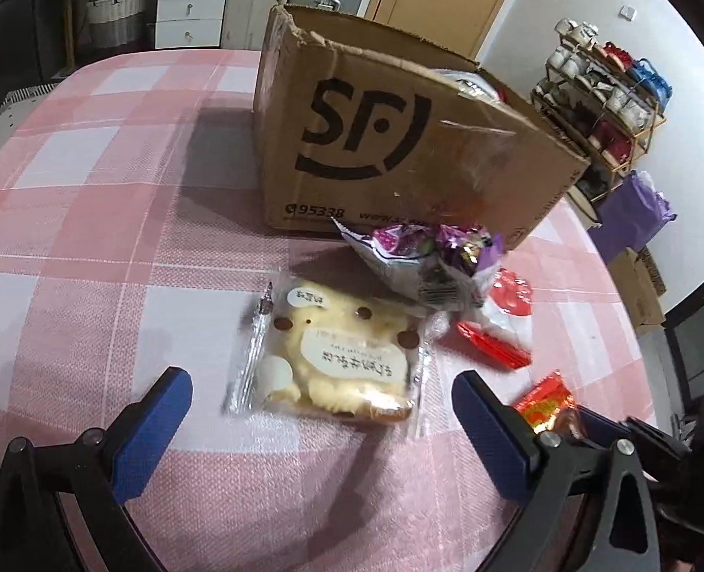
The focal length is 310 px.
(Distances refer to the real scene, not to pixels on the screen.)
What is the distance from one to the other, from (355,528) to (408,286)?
0.450 feet

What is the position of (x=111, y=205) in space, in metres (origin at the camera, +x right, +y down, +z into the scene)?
(-0.176, -0.061, 0.177)

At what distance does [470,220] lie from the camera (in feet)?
0.750

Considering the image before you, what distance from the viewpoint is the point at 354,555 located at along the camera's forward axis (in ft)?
0.384

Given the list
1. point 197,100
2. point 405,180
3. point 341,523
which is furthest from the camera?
point 197,100

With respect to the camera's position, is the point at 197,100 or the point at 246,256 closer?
the point at 246,256

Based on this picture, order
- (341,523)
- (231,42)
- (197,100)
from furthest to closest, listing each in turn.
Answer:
(231,42)
(197,100)
(341,523)

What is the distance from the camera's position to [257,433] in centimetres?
13.9

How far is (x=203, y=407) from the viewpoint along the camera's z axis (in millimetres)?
137

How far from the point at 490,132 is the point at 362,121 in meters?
0.078

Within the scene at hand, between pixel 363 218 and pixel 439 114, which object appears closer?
pixel 439 114

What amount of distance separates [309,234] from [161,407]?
0.159 meters

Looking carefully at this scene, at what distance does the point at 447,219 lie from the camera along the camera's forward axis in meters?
0.222

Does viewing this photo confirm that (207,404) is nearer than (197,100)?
Yes

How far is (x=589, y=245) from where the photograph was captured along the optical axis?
16.50 inches

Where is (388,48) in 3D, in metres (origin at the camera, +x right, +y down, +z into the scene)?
(0.044, -0.248, 0.260)

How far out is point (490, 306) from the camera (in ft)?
0.652

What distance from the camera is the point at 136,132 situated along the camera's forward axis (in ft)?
0.739

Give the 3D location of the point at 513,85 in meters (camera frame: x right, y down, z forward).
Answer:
(1.545, -1.839, 2.202)

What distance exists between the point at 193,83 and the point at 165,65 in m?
0.112

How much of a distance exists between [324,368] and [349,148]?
11.3cm

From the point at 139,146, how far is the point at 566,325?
44.9 cm

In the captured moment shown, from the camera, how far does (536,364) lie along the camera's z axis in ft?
0.742
